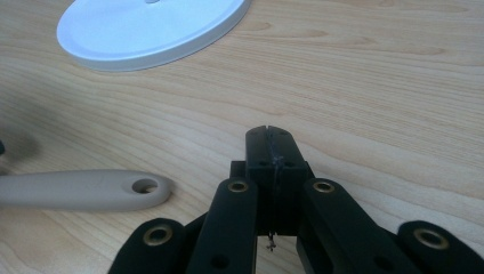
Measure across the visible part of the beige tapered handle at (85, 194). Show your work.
Physical span ≈ 2.1 cm
Opposite edges: (85, 170), (85, 209)
Apparent span = 209 − 170 = 39 px
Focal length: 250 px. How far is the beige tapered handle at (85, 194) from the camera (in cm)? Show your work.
Depth = focal length × physical span ÷ apparent span = 250 × 2.1 ÷ 39 = 13.5 cm
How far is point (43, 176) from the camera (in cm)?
14.0
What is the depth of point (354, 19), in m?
0.211
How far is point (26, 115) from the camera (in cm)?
19.9
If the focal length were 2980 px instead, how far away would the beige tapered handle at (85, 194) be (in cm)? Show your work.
Depth = focal length × physical span ÷ apparent span = 2980 × 2.1 ÷ 39 = 160.5 cm
